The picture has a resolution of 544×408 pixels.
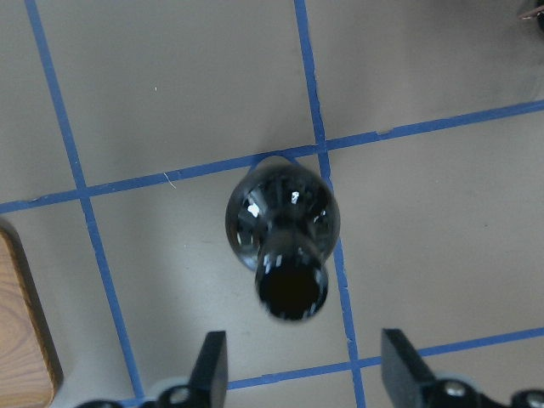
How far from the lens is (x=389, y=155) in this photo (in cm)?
38.8

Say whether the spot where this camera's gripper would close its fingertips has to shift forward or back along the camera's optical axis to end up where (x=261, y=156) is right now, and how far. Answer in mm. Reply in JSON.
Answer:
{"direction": "forward", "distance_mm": 227}

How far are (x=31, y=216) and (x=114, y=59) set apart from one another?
0.178m

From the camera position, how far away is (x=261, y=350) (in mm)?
429

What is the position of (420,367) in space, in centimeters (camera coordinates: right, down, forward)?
(4.5, 5.1, 12.2)

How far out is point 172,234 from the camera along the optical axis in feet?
1.321

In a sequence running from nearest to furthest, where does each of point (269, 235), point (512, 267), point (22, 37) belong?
point (269, 235) → point (22, 37) → point (512, 267)

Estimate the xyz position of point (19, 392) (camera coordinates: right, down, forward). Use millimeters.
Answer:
(-283, 209, 436)

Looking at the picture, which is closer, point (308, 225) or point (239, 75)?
point (308, 225)

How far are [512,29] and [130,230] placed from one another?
416 mm

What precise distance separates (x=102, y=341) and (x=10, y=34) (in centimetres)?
31.7

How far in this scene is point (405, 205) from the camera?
0.398m

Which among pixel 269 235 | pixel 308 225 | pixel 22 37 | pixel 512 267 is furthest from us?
pixel 512 267

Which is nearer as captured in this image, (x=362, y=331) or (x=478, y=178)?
(x=478, y=178)

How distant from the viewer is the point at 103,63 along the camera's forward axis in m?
0.369

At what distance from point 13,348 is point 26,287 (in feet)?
0.244

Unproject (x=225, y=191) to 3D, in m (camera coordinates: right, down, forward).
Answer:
(-0.048, -0.012, 0.394)

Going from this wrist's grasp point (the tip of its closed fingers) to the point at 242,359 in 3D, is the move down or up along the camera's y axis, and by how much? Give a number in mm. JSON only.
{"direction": "down", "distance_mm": 111}

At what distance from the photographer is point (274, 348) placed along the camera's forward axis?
0.429m

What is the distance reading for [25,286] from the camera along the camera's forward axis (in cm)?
41.1

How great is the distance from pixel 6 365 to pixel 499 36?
0.607 metres

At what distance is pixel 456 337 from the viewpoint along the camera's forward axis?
428 mm

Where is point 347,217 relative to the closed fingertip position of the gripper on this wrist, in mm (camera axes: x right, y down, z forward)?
(63, -44, 240)

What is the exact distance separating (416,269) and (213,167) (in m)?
0.233

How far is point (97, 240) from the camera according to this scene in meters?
0.403

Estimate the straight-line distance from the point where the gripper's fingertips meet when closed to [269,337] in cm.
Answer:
28.0

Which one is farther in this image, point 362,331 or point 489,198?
point 362,331
